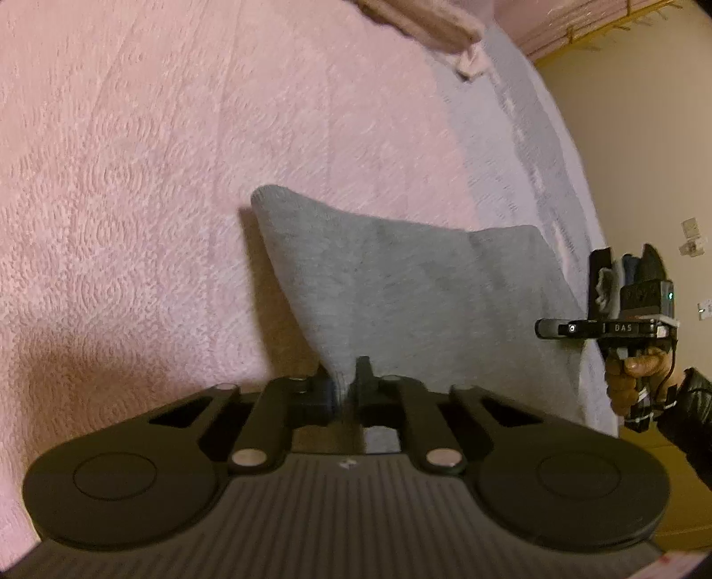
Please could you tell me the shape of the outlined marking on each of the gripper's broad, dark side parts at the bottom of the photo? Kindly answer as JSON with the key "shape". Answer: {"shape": "oval"}
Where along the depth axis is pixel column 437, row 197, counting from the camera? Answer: 24.8 centimeters
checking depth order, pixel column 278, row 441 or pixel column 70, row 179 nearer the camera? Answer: Pixel column 278, row 441
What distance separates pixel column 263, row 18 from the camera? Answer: 17.8 centimeters
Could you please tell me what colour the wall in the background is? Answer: The wall is beige.
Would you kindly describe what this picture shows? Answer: A black gripper is holding a piece of grey fabric over a patterned pink bedspread, while a hand holding another black gripper device is visible on the right.
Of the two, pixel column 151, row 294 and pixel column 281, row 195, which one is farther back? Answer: Pixel column 281, row 195
